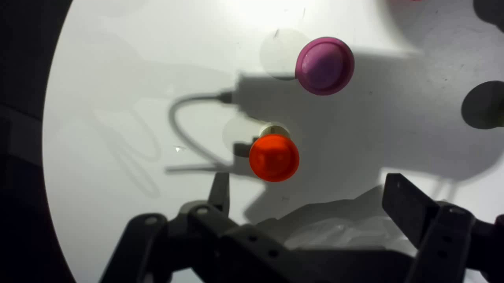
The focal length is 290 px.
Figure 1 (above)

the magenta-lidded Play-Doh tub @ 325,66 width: 2.0in
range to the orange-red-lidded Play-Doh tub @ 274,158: 11.8in
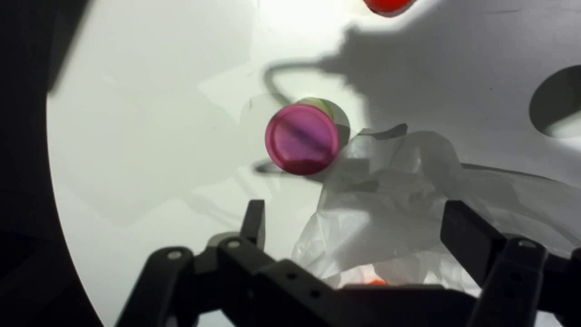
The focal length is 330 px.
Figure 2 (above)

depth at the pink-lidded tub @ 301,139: 9.0in
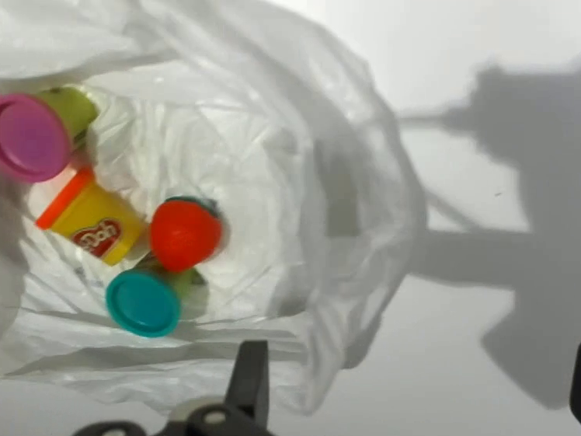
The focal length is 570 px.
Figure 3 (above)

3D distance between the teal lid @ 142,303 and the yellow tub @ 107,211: 2.5in
